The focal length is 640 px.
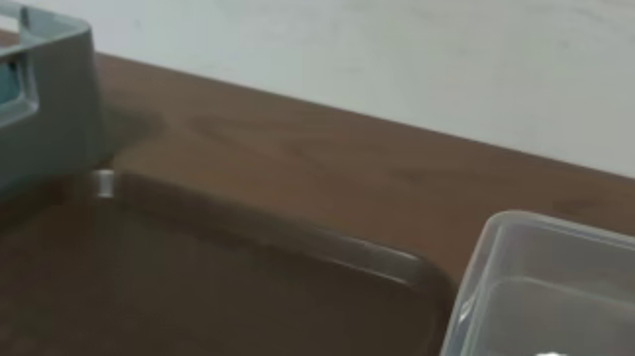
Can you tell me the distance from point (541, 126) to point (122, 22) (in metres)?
0.447

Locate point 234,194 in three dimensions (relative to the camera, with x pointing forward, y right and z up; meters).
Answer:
(0.490, -0.060, -0.013)

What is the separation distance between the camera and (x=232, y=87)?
2.237ft

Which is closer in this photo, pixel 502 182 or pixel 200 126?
pixel 502 182

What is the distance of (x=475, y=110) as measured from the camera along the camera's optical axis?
0.599 metres

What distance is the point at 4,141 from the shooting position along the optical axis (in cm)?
44.2

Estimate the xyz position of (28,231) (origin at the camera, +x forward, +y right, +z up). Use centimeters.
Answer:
(43.2, -17.9, -3.5)

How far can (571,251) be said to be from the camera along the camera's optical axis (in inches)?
11.03

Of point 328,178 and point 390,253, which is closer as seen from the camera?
point 390,253

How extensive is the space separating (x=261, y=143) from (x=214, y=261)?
0.585ft

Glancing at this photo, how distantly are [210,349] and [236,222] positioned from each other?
0.120m

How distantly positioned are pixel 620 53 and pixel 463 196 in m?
0.192

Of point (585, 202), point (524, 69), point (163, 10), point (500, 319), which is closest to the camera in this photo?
point (500, 319)

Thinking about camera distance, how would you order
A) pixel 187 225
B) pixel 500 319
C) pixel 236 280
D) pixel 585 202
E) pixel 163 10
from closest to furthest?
pixel 500 319, pixel 236 280, pixel 187 225, pixel 585 202, pixel 163 10

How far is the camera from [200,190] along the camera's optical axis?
1.526ft

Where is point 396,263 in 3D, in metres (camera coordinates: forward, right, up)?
(0.404, 0.052, -0.055)

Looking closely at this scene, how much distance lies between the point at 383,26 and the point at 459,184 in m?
0.176

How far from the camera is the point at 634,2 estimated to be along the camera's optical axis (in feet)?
1.664

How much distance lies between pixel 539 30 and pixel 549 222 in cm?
32.0

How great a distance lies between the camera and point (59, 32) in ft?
1.668

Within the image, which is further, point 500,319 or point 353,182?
point 353,182

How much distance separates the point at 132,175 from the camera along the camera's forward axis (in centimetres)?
47.7

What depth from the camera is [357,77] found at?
633mm
